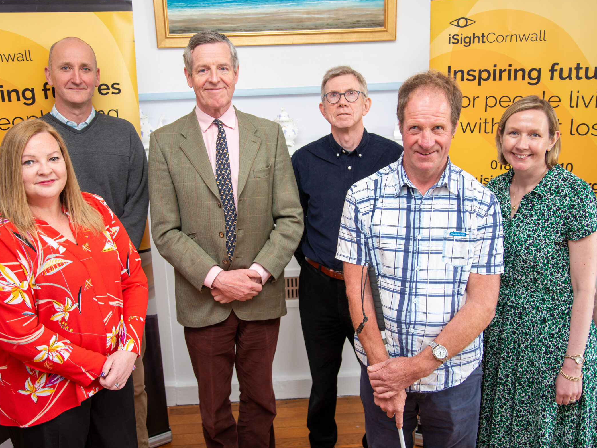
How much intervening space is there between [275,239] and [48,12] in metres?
1.47

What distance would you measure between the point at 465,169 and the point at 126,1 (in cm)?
185

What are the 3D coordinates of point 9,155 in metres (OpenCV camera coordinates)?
(-0.90, -0.21, 1.36)

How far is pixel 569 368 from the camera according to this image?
166cm

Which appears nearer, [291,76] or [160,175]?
[160,175]

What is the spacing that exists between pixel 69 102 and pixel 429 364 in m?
1.80

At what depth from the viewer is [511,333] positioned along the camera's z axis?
169 cm

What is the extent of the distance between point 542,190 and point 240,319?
4.10ft

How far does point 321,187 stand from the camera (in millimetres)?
2083

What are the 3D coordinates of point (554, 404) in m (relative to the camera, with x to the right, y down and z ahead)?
(0.94, 0.66, 1.69)

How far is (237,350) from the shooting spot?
1.96 meters

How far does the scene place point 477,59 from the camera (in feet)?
7.38

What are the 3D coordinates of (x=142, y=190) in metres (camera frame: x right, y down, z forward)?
(-0.73, -0.16, 2.08)

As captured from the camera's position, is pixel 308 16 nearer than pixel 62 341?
No

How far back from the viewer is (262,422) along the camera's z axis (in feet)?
6.49

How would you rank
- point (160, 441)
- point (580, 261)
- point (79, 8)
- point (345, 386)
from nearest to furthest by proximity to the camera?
point (580, 261) → point (79, 8) → point (160, 441) → point (345, 386)

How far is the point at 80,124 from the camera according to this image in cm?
198

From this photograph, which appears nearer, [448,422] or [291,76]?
[448,422]

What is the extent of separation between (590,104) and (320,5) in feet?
5.05

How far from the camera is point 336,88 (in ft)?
6.74

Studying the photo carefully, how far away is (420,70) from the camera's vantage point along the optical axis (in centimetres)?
284

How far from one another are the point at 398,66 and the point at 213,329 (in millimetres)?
1952

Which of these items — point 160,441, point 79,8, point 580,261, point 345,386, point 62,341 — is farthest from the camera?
point 345,386
